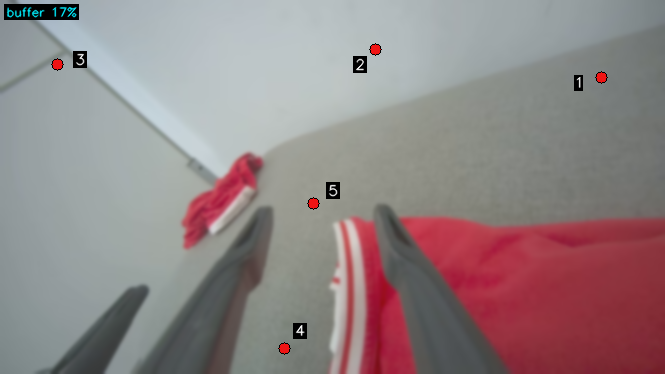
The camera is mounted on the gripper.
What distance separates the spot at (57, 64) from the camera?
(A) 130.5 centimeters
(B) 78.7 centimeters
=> (B)
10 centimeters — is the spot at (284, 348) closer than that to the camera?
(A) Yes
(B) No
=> (B)
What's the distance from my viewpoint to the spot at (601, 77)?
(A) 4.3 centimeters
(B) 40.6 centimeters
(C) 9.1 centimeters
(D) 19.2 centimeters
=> (D)
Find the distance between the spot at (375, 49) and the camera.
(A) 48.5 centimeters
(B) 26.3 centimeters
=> (A)
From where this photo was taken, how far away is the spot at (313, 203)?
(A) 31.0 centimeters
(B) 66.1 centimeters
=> (A)
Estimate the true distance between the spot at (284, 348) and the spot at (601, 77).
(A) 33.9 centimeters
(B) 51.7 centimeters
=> (A)
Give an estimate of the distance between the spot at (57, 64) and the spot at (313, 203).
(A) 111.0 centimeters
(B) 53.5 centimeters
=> (A)
